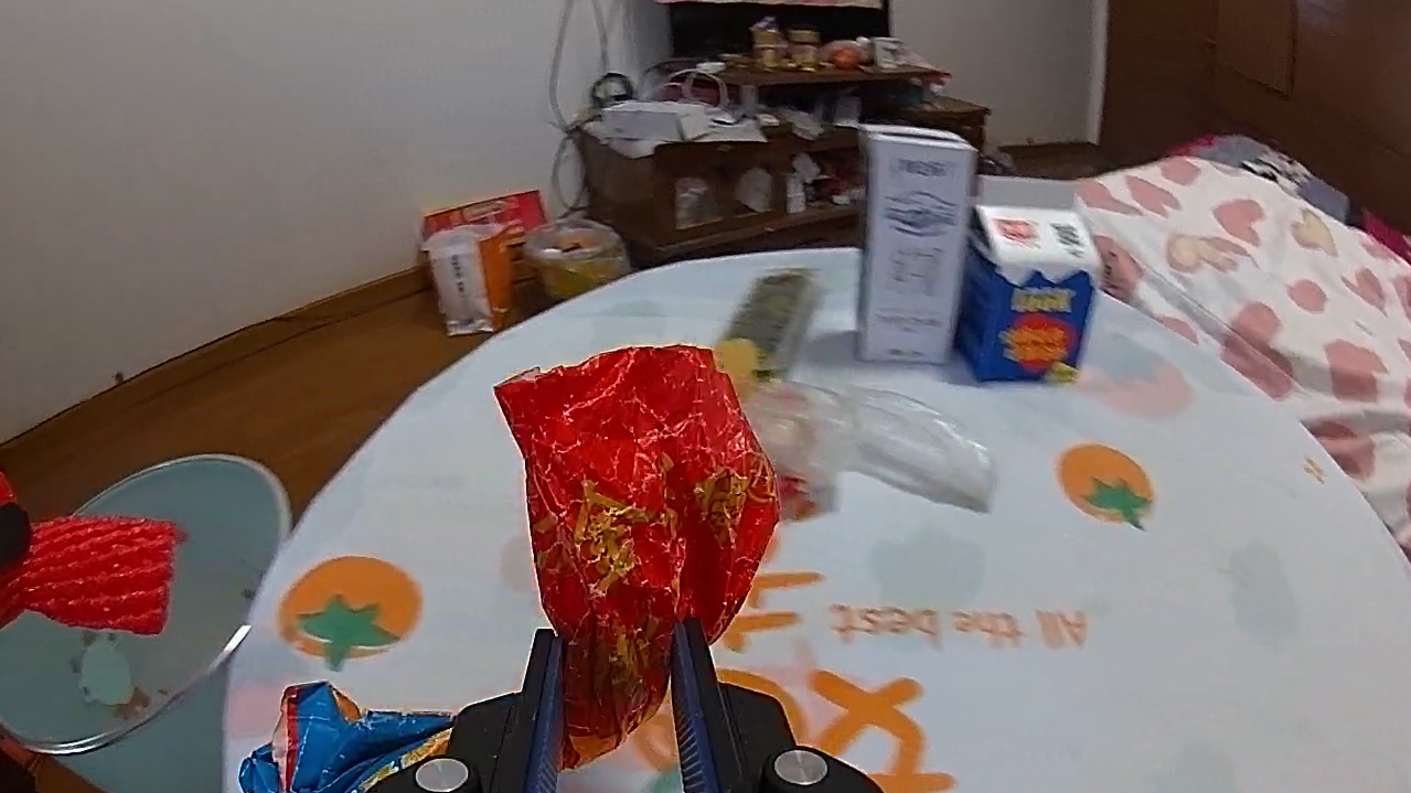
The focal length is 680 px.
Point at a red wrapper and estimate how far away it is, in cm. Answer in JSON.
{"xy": [651, 494], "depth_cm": 11.1}
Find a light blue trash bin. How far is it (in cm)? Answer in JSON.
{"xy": [51, 688], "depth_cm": 31.1}
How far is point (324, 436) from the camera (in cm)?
149.1
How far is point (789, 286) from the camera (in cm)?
40.6
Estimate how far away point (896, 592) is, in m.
0.244
